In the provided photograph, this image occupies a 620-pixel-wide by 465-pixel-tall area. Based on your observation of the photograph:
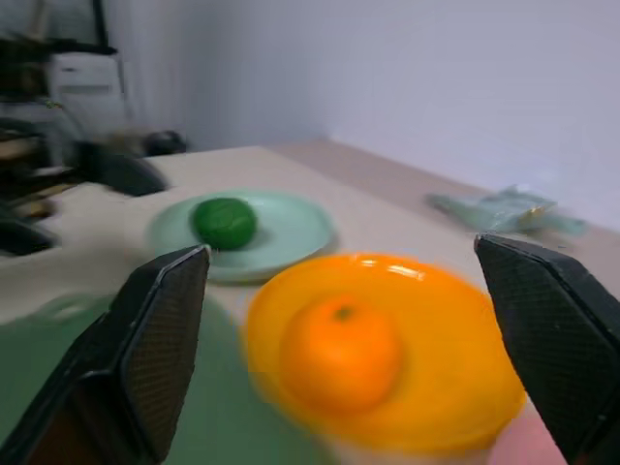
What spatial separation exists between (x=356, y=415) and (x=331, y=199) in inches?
14.21

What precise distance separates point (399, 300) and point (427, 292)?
26mm

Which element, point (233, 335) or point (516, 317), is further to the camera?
point (233, 335)

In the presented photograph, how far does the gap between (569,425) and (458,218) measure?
0.453 meters

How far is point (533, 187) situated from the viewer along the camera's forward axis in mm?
535

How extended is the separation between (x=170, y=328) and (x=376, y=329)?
176 mm

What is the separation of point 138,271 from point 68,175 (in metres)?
0.205

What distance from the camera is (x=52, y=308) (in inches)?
11.58

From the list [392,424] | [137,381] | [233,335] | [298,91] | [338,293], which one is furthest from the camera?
[298,91]

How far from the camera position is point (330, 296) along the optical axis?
0.327 m

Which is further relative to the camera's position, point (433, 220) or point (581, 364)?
point (433, 220)

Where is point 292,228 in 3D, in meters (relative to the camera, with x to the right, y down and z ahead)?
(-0.015, -0.004, 0.442)

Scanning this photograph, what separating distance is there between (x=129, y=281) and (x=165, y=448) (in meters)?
0.031

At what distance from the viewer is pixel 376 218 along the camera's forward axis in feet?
1.600

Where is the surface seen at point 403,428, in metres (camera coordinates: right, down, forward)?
(0.054, 0.109, 0.210)

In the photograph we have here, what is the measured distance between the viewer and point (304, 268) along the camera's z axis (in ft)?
1.142

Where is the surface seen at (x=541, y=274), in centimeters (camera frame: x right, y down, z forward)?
(4.6, 0.8, 7.4)

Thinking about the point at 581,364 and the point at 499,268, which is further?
the point at 499,268

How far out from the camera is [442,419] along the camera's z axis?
214mm

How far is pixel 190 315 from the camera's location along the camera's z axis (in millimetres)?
85

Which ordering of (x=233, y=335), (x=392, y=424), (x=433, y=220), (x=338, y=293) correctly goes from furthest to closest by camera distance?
(x=433, y=220) → (x=338, y=293) → (x=233, y=335) → (x=392, y=424)

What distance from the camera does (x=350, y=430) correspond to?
20.2cm

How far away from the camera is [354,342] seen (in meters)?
0.220
